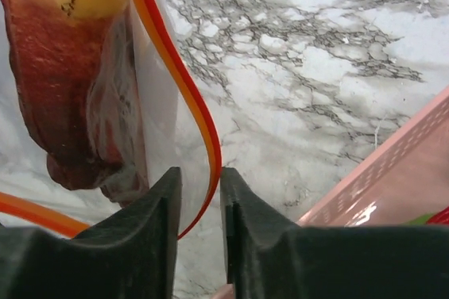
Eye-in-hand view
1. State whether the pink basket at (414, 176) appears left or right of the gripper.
right
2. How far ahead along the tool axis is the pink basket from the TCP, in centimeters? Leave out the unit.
6.5
